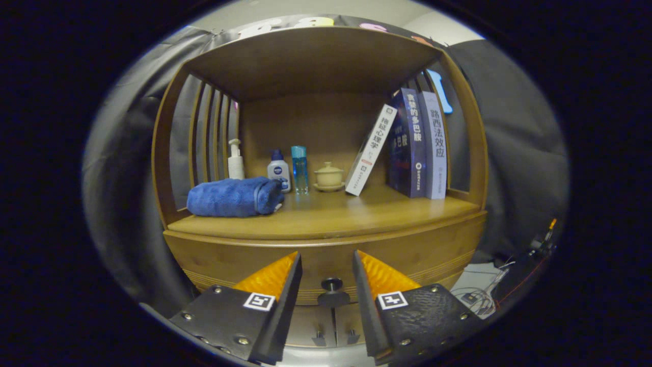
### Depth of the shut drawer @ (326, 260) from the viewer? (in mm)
about 173 millimetres

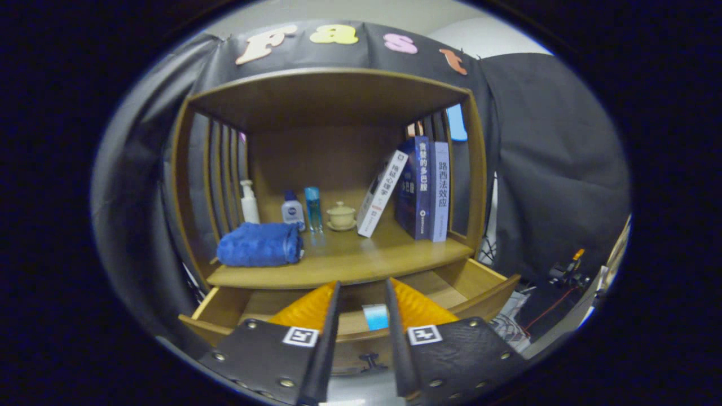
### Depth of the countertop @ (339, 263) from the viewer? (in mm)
about 328 millimetres

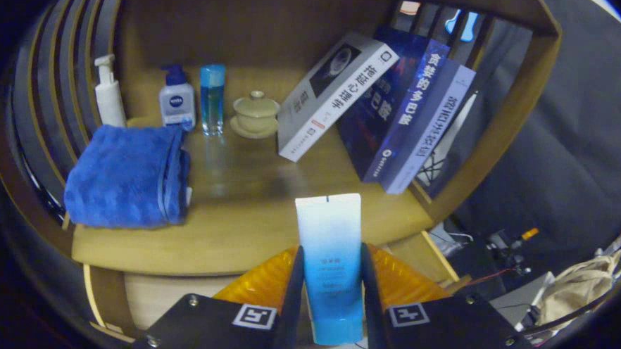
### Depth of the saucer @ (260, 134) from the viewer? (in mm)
about 394 millimetres

